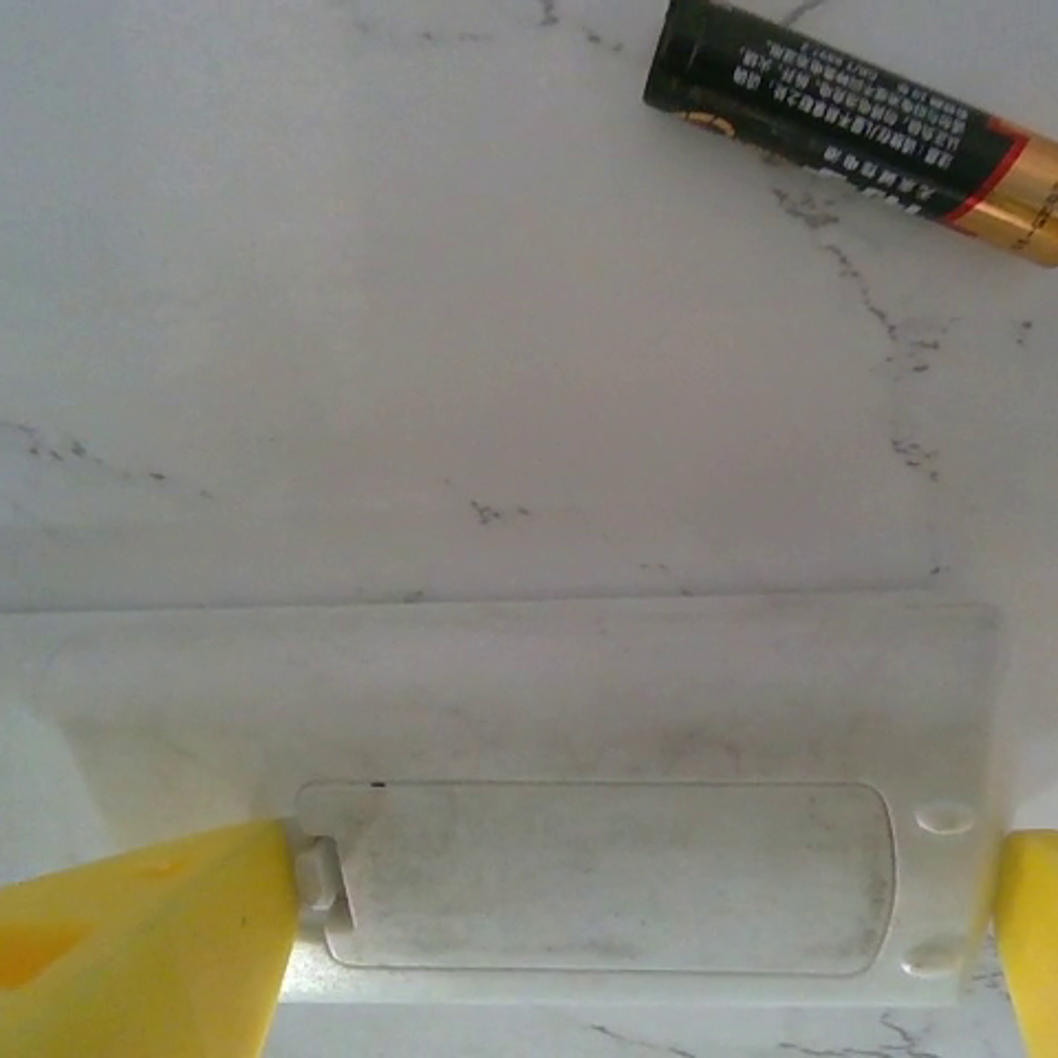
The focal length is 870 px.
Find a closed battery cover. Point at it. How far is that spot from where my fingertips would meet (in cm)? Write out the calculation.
Where the fingertips would meet: pixel (644, 871), depth ≈ 9.3 cm
Closed battery cover: pixel (596, 878), depth ≈ 8.9 cm
Forward = object depth − fingertip depth = 8.9 − 9.3 = -0.4 cm
Right of the fingertips ≈ -0.5 cm
Down from the fingertips ≈ -0.1 cm
Distance = √(forward² + right² + down²) = √((-0.4)² + (-0.5)² + (-0.1)²) = 0.6 cm
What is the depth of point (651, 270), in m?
0.090
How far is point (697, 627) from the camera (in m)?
0.092
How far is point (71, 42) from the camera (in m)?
0.084
